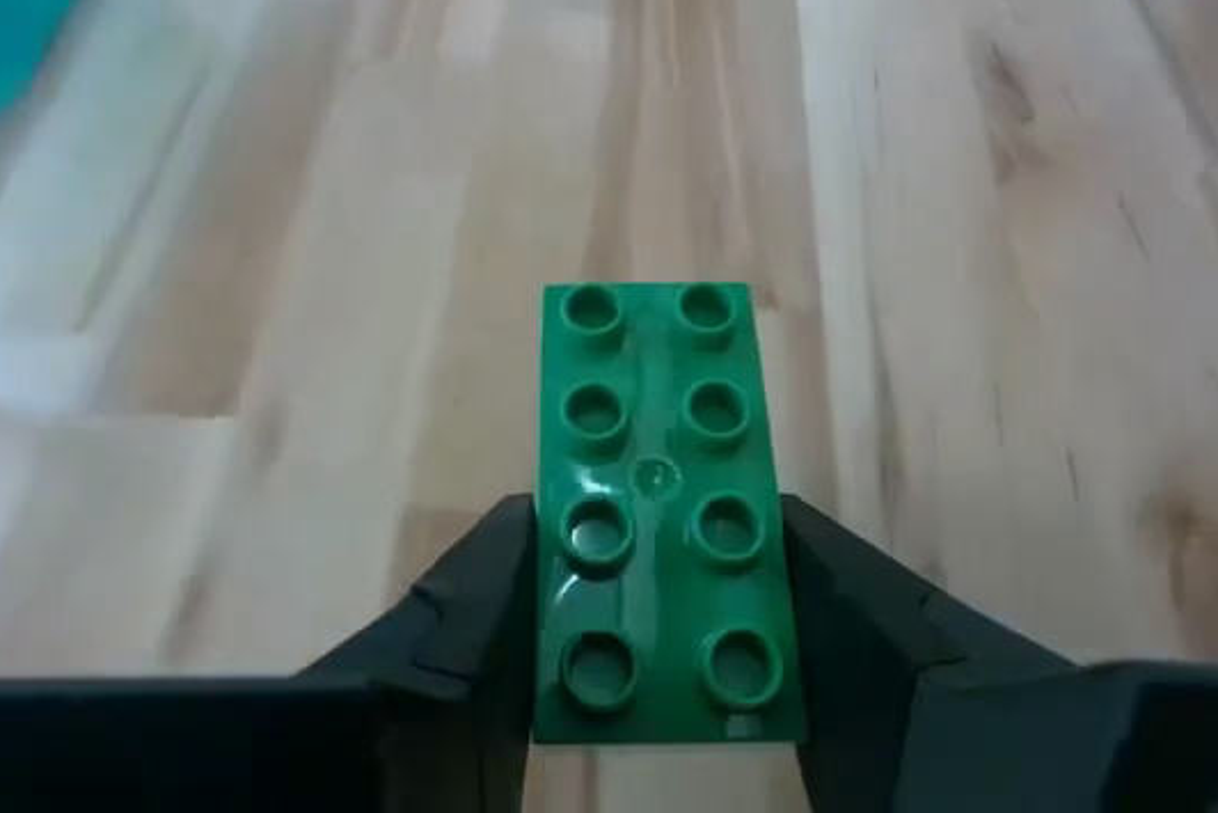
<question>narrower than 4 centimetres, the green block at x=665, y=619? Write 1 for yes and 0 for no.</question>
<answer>1</answer>
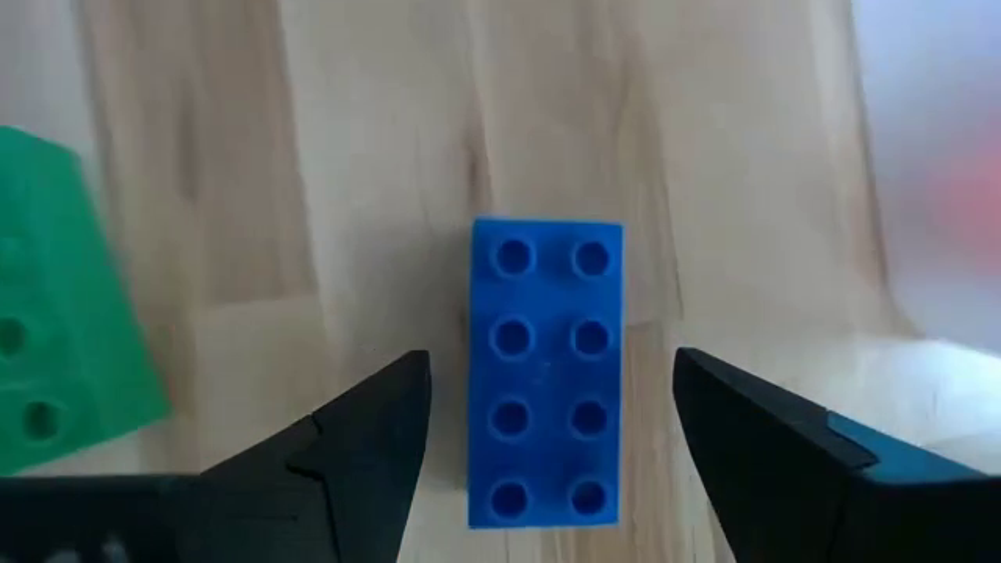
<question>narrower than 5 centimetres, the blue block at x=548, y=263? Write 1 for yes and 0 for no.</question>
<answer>1</answer>
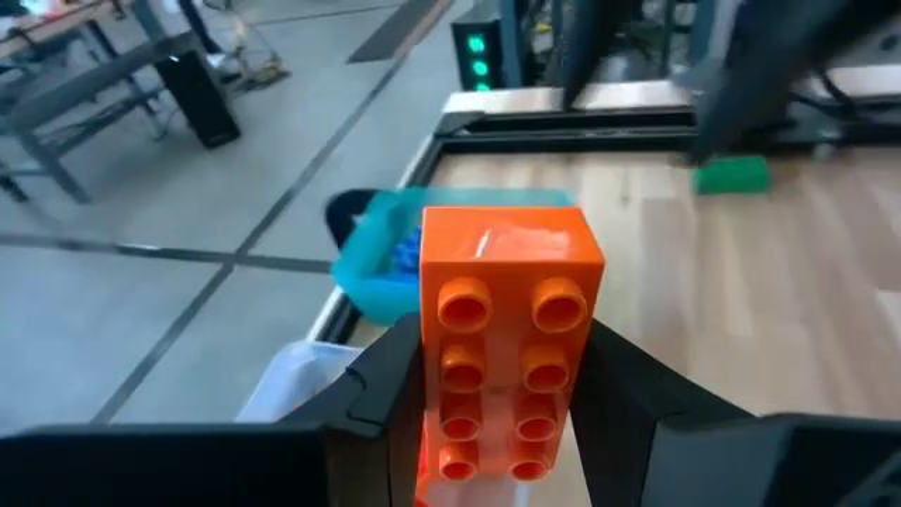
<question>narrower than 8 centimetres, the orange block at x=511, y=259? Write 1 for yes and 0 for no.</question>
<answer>1</answer>
